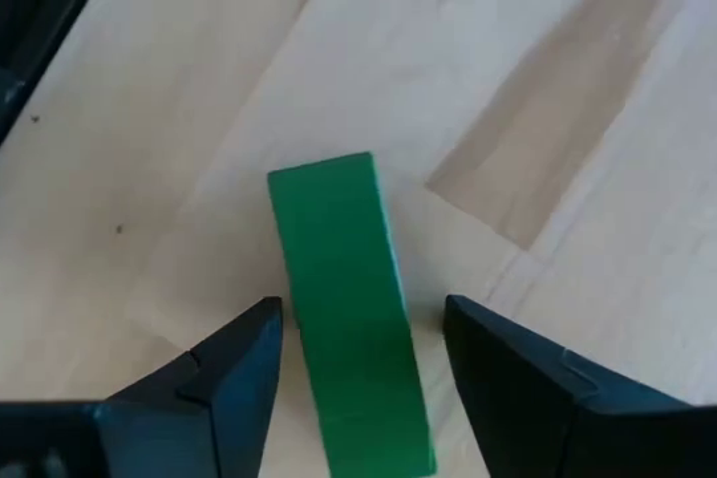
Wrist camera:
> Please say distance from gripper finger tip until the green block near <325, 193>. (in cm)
3
